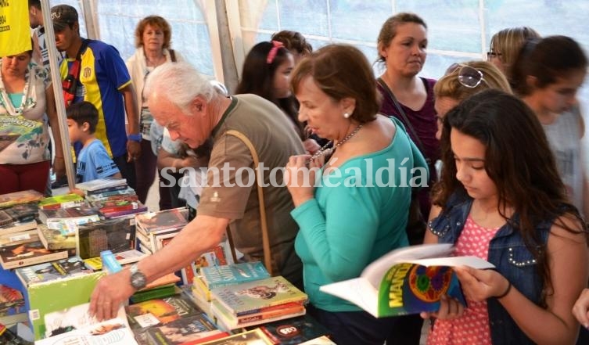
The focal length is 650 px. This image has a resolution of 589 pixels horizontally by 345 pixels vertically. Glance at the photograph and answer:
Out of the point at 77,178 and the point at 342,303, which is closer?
the point at 342,303

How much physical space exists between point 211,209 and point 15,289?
1.07 m

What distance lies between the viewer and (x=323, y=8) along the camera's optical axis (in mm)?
5641

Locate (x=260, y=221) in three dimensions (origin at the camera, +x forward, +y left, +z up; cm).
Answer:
(229, 12, -17)

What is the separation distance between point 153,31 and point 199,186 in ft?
6.18

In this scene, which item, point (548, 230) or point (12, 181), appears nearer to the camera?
point (548, 230)

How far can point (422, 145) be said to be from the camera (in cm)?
302

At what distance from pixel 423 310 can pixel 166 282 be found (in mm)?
1003

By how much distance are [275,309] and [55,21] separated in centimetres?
326

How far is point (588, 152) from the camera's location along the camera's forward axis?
10.4 feet

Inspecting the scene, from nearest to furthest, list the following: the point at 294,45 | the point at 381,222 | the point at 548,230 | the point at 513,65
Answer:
the point at 548,230 → the point at 381,222 → the point at 513,65 → the point at 294,45

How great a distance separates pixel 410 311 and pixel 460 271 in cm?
16

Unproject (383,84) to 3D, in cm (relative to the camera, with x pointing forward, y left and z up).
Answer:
(313, -43, 42)

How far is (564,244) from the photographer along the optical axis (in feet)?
5.27

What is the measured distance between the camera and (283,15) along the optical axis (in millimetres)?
6254

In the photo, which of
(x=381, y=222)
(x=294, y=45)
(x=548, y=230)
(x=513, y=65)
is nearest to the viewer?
(x=548, y=230)

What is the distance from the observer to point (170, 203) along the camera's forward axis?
5184 millimetres

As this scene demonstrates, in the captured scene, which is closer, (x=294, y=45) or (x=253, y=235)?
(x=253, y=235)

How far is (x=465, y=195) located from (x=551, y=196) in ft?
0.88

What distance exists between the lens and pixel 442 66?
4.52 meters

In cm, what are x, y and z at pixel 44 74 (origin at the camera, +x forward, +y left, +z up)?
(373, 143, 56)

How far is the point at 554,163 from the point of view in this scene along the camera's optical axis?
1.65 metres

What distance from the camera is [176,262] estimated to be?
2094 millimetres
